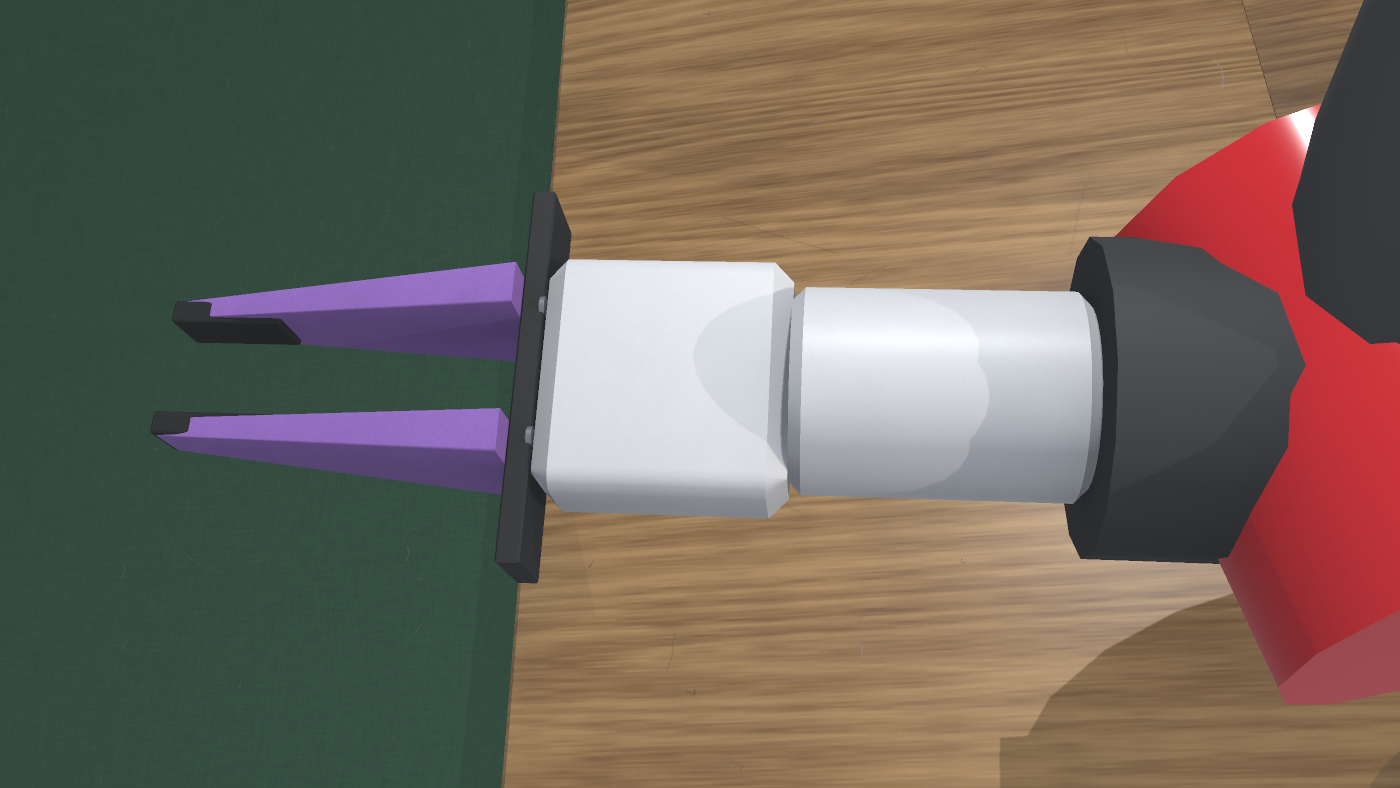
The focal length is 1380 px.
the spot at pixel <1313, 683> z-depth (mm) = 311
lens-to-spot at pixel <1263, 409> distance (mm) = 293
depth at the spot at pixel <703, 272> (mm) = 338
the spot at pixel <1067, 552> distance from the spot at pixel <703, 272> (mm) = 216
